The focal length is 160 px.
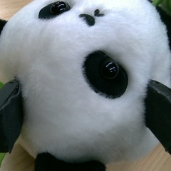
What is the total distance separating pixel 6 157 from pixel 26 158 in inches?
0.60

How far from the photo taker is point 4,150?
65 millimetres

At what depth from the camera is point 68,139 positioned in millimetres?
72

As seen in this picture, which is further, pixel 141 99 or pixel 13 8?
pixel 13 8

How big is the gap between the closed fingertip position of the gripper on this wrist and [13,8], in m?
0.195

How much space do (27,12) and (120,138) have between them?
3.51 inches

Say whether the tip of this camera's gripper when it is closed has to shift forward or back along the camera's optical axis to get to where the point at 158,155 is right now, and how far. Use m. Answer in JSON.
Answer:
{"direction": "forward", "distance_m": 0.050}

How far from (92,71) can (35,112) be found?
3.5cm

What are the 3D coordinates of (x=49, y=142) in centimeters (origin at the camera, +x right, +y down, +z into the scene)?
(-1.8, 2.8, 7.5)

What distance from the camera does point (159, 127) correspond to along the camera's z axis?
2.95 inches

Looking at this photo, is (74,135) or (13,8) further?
(13,8)

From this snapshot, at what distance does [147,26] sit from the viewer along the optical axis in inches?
3.58

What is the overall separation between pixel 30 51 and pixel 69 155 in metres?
0.057

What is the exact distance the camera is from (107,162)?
8.1 cm

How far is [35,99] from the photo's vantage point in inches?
2.97

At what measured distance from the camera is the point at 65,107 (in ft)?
0.245

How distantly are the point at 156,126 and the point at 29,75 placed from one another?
6.7 centimetres

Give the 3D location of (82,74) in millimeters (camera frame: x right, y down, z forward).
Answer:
(-2, -5, 73)

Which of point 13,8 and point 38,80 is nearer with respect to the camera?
point 38,80

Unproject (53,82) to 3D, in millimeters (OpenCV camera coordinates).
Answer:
(-16, -2, 75)

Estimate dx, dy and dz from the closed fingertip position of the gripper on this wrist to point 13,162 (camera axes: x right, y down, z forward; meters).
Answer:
(-0.052, 0.059, 0.004)

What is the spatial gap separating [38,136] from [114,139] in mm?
38

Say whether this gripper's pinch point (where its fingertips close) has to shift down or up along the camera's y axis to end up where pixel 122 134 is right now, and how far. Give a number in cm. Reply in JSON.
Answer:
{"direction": "down", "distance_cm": 2.2}

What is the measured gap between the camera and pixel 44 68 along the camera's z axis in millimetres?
80

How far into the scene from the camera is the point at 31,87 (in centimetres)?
7.7
